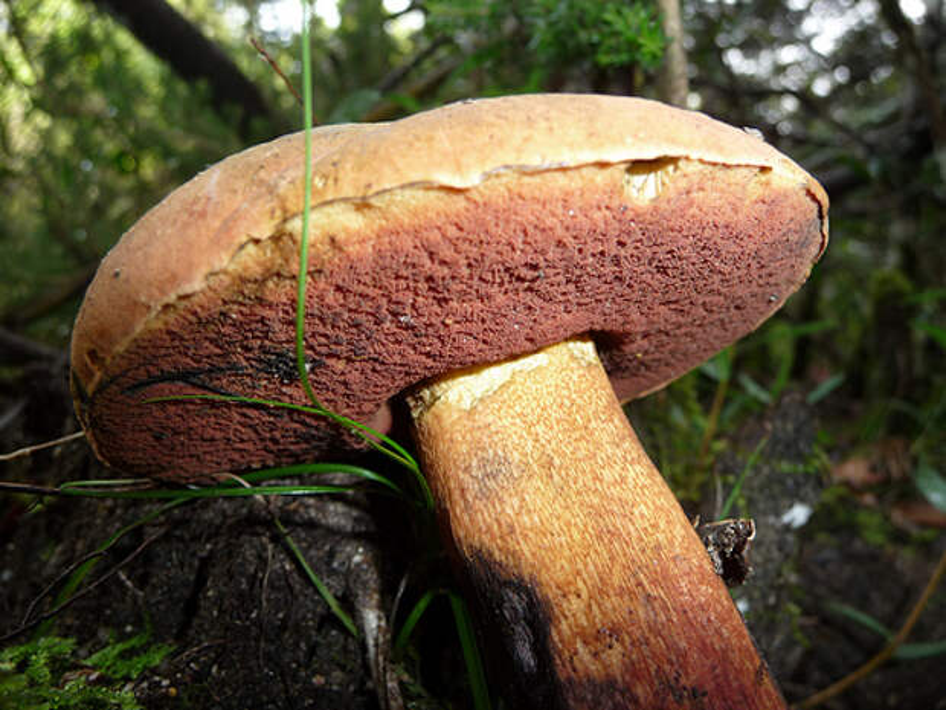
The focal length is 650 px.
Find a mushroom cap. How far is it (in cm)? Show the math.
Location: (432, 272)
Edge pixels: (72, 351), (817, 187)
Span in the image = √((817 - 72)² + (351 - 187)²) = 763 px
True span ≈ 11.5 cm
Depth = focal length · true span / span in the image = 650 · 11.5 / 763 = 9.8 cm
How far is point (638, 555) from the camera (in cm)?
11.6
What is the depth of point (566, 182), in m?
0.09
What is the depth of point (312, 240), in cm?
8.5
